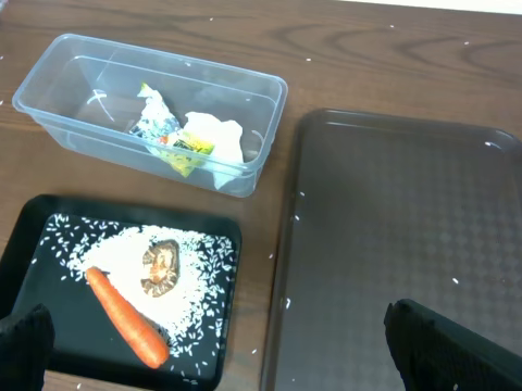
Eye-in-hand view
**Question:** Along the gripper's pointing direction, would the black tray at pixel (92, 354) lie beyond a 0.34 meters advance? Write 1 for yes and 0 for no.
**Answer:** 0

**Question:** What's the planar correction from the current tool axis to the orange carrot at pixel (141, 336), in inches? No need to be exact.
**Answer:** It's 3 inches to the left and 9 inches down in the gripper's frame.

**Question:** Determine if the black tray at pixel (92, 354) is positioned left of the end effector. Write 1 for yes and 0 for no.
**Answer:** 1

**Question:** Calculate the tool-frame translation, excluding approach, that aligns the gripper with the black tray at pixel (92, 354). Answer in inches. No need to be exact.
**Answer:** To center the black tray at pixel (92, 354) on the tool axis, the gripper moves 5 inches to the left and 10 inches down.

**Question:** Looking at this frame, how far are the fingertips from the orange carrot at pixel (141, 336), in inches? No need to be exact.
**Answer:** Close to 12 inches.

